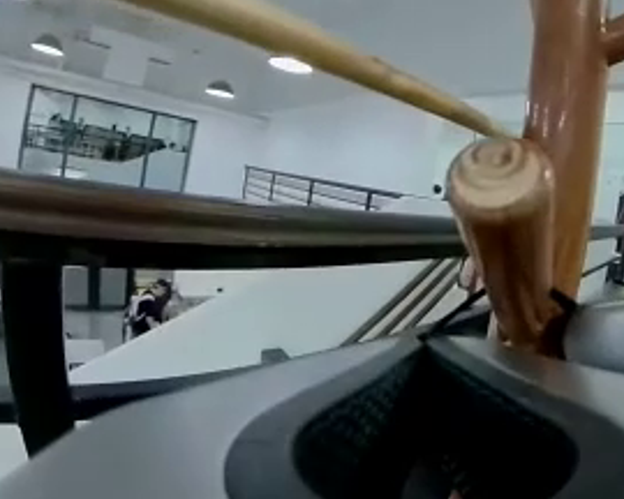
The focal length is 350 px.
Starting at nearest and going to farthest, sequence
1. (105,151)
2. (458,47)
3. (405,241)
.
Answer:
(405,241) → (458,47) → (105,151)

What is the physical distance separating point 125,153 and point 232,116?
84.41 inches

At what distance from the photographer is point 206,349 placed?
212.7 centimetres

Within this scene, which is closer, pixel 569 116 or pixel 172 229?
pixel 569 116

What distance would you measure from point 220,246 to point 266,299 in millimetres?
2064

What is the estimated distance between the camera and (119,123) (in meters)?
6.264

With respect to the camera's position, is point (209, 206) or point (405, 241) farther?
point (405, 241)

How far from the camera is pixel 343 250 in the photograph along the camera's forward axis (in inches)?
19.75

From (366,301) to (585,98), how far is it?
275.4 centimetres

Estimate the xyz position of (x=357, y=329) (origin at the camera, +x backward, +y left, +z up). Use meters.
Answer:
(-2.638, -0.316, -0.598)

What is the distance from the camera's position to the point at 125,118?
6321 mm

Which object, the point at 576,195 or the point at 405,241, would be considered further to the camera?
the point at 405,241

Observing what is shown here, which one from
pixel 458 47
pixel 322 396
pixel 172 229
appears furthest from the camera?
pixel 458 47

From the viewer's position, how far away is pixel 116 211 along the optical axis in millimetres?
342

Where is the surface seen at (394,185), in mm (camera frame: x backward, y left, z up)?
(-4684, -1110, 868)

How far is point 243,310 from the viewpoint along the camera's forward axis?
2333mm

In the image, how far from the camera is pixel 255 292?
7.929 feet

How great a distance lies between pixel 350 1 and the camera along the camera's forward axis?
358.1 cm

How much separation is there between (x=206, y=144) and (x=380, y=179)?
390.8 cm

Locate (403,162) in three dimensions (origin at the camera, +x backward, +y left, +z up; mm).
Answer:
(-4506, -1205, 1165)

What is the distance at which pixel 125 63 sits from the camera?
5.127m

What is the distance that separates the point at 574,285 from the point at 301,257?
1.254 feet

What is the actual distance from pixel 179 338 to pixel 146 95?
590.7 centimetres
